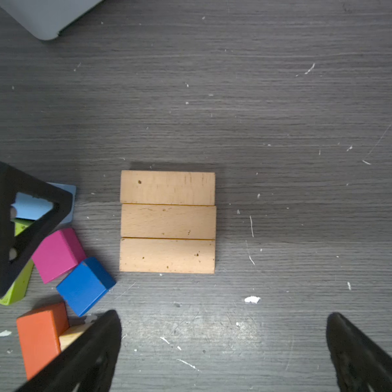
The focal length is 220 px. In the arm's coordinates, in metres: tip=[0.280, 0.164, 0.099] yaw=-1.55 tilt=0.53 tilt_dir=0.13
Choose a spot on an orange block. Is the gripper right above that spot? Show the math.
Orange block: pixel (40, 339)
Spot straight below the gripper: (230, 268)
Error right in the picture ≈ -0.147 m
Error up in the picture ≈ -0.047 m
Picture right, in the arm's axes = (cos(yaw), sin(yaw)) = (cos(-1.55), sin(-1.55)) = (0.021, -1.000)
Picture up, in the arm's axes = (-sin(yaw), cos(yaw)) = (1.000, 0.021)
Move = error right × picture right + error up × picture up = -0.147 × (0.021, -1.000) + (-0.047) × (1.000, 0.021) = (-0.050, 0.146) m
Goal = tip + move = (0.280, 0.164) + (-0.050, 0.146) = (0.230, 0.310) m
Distance to move = √((-0.050)² + 0.146²) = 0.154 m
Lined up (within 0.02 m)? 0.154 ≥ 0.02, so no
